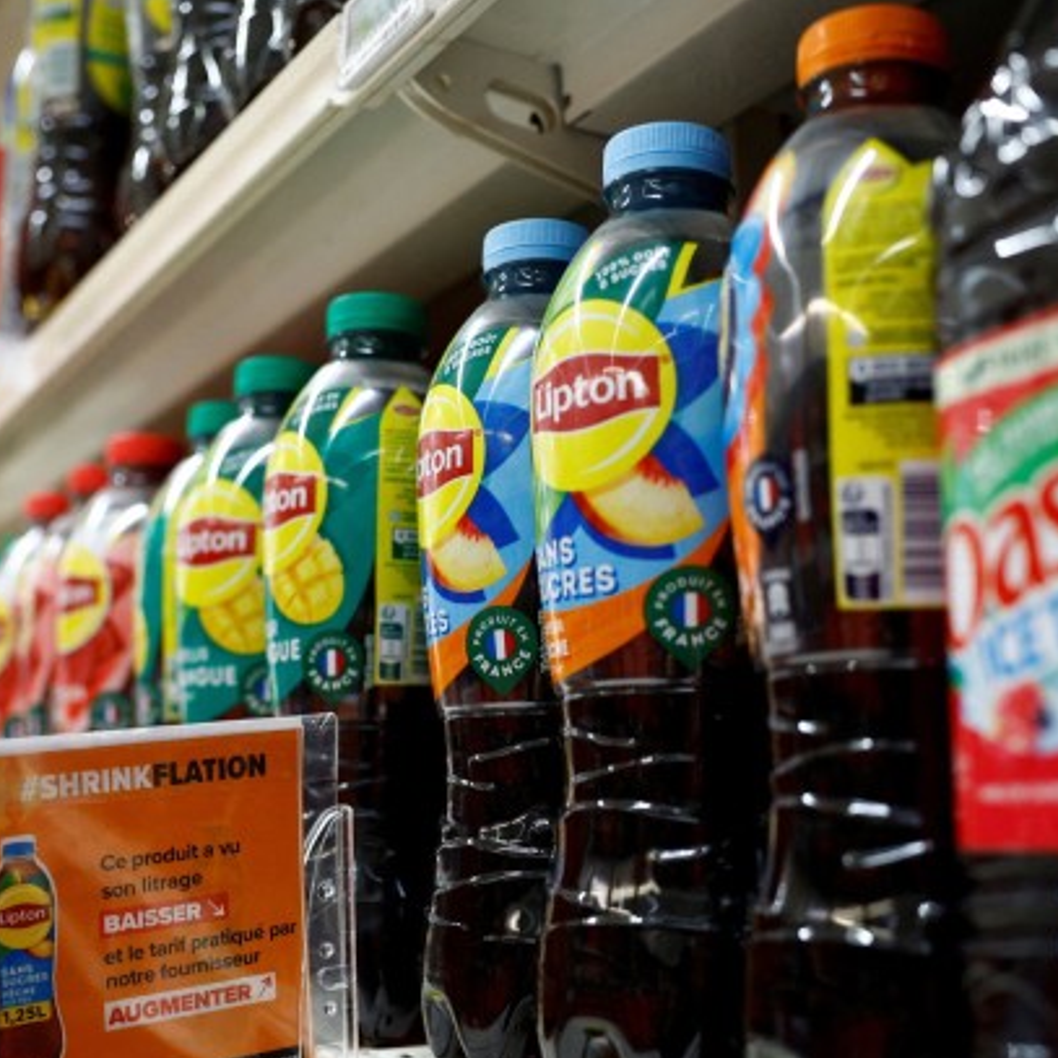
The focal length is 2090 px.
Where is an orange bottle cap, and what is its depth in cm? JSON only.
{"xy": [869, 40], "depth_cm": 56.5}
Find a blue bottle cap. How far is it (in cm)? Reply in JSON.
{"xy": [666, 149], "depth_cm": 64.2}
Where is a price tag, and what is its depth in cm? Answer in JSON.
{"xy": [102, 934], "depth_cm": 63.8}
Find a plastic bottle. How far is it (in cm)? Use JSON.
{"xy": [851, 606], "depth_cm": 53.0}
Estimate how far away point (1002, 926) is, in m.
0.48
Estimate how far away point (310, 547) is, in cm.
74.4
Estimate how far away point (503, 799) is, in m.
0.68
